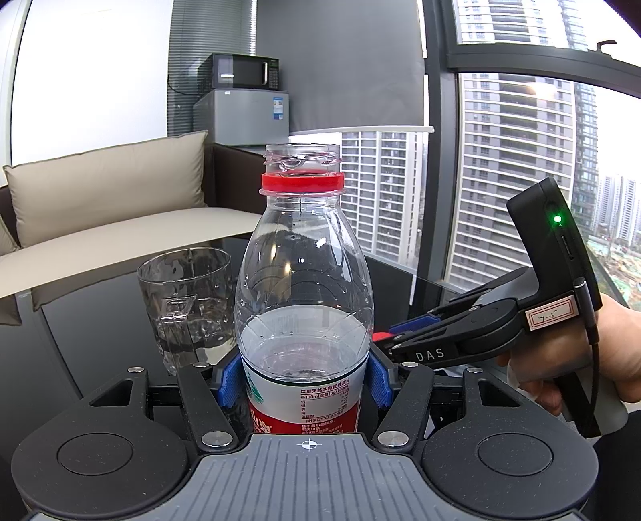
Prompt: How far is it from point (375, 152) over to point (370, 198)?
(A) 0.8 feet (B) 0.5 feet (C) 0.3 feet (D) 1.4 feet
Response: A

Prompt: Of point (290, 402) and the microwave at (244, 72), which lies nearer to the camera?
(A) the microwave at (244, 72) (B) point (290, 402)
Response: B

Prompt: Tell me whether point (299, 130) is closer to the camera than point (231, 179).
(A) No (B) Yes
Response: A

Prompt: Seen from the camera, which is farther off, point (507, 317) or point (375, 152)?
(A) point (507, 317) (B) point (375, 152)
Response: B

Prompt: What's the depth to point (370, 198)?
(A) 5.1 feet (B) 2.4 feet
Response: A

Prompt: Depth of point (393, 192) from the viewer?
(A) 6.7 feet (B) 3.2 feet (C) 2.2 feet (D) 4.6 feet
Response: D

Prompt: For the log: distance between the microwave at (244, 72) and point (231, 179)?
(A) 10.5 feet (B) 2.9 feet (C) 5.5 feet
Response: B

